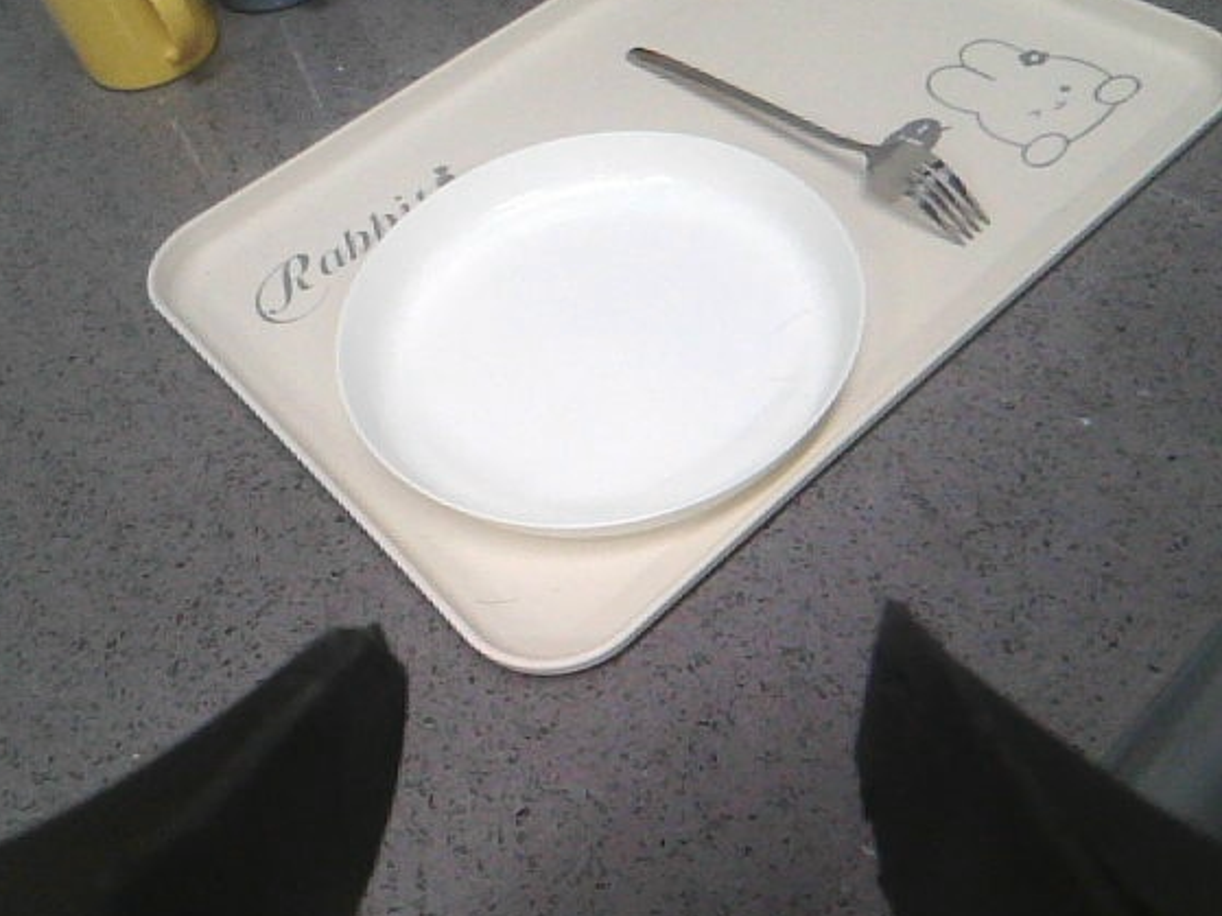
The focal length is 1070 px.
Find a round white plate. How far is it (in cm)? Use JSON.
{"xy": [613, 322], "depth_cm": 38.7}
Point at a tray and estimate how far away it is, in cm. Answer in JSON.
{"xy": [1063, 88], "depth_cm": 43.5}
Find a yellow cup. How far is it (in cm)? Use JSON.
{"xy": [136, 38], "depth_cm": 50.1}
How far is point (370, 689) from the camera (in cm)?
10.8
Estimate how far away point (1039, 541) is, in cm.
32.1
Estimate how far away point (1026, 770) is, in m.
0.09
